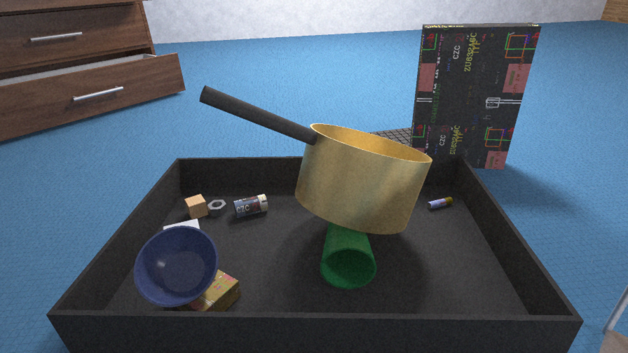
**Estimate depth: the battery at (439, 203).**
About 67 centimetres.

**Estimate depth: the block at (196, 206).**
About 67 centimetres.

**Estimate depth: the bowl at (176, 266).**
About 50 centimetres.

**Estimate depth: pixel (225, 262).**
About 57 centimetres.

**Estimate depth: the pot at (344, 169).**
About 48 centimetres.

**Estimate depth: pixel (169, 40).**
About 261 centimetres.

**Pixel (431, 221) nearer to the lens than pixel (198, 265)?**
no

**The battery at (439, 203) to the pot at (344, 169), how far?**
My estimate is 28 centimetres.

